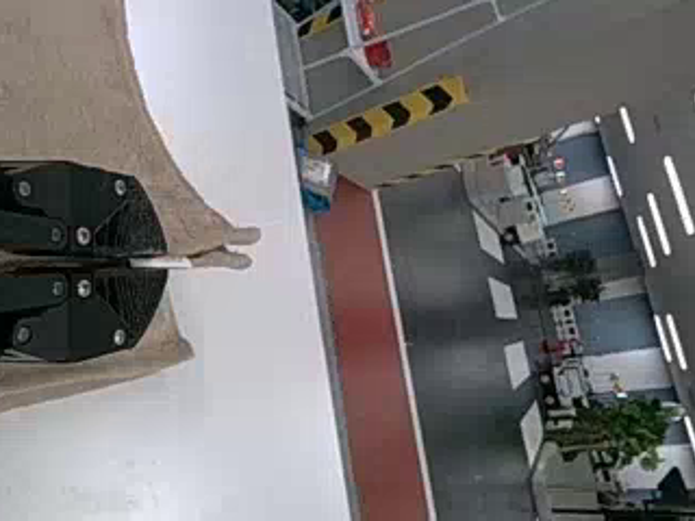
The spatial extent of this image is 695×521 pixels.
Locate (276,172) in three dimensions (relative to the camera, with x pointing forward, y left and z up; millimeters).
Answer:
(463, 70, 87)

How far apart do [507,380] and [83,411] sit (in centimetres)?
622.6

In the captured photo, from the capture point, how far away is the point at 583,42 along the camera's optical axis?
1.827m

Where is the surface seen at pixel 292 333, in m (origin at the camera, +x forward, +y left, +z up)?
(0.422, 0.050, -0.065)

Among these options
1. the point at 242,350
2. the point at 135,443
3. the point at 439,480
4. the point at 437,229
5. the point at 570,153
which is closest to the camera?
the point at 135,443

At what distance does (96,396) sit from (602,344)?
14545 millimetres

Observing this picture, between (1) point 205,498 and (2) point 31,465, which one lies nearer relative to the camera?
(2) point 31,465

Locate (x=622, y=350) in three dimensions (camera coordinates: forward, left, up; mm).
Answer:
(12621, -7155, -2356)

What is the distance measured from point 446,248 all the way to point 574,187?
9.360 metres

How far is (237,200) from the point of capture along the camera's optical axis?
398mm

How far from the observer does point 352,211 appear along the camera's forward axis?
9.620 feet

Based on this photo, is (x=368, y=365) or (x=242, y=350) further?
(x=368, y=365)

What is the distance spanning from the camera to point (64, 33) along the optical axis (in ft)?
0.878

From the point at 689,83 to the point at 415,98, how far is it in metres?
1.343

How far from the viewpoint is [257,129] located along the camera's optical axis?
0.452 meters

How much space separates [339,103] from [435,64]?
468 mm

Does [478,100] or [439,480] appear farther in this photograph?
[439,480]

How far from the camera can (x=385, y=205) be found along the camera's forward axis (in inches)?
136.47

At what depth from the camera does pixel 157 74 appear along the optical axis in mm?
345

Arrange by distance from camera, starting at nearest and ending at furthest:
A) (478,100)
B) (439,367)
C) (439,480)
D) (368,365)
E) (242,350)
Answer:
1. (242,350)
2. (478,100)
3. (368,365)
4. (439,480)
5. (439,367)

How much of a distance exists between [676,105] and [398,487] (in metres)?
6.256

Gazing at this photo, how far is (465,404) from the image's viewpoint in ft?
13.313

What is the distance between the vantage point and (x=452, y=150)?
260.8cm
